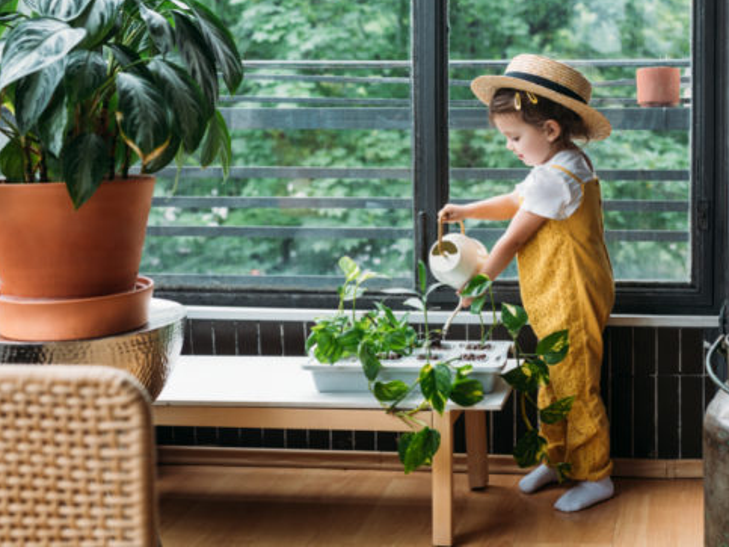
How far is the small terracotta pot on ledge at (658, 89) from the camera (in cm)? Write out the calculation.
Edge pixels: (636, 86), (679, 86)
Real span ≈ 12.4 cm
Span in the image = 679 − 636 = 43 px
Focal length ≈ 840 px
Depth = focal length × real span / span in the image = 840 × 12.4 / 43 = 242.2 cm
